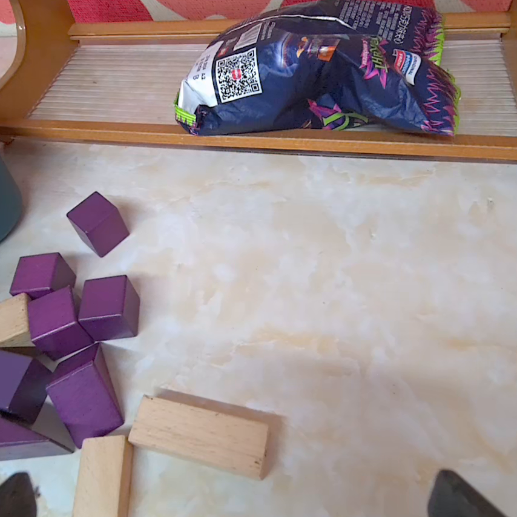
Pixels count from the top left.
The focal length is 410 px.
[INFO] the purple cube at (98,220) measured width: 3.2 centimeters
